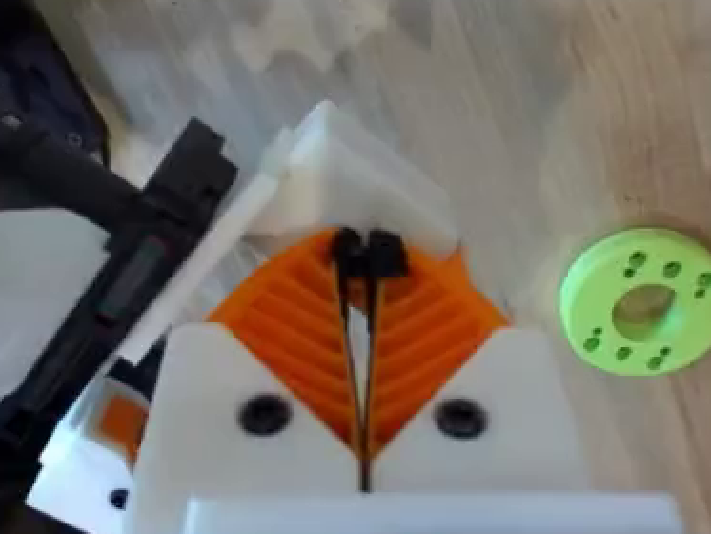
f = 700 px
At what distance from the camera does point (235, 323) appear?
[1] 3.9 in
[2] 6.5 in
[2] 6.5 in
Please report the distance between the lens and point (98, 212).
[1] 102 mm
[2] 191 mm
[2] 191 mm
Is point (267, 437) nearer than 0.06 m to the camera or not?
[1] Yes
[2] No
[2] No
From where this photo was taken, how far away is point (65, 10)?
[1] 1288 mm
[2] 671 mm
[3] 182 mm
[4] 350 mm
[4] 350 mm
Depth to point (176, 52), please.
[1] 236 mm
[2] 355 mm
[2] 355 mm
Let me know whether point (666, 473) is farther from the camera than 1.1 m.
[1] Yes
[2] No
[2] No
